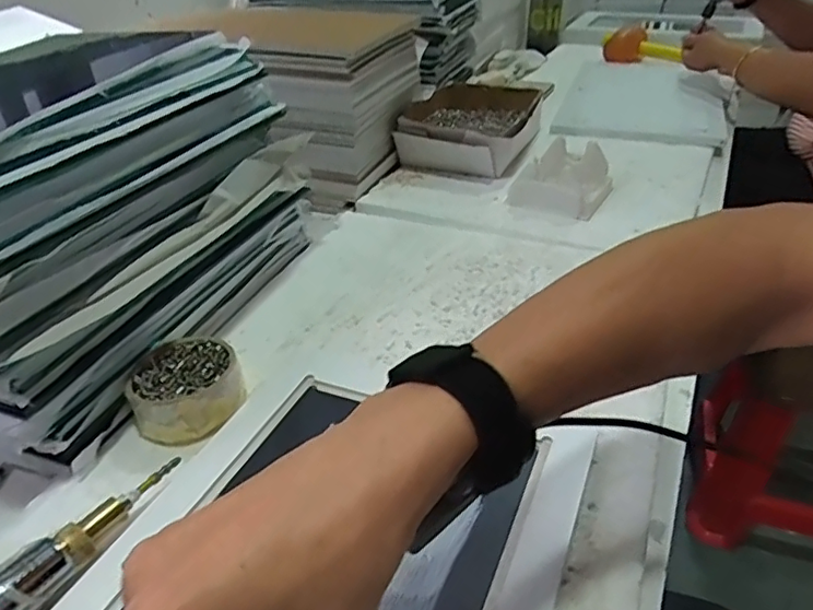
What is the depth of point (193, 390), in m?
0.470
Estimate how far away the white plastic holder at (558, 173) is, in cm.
78.7
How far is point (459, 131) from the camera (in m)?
0.907
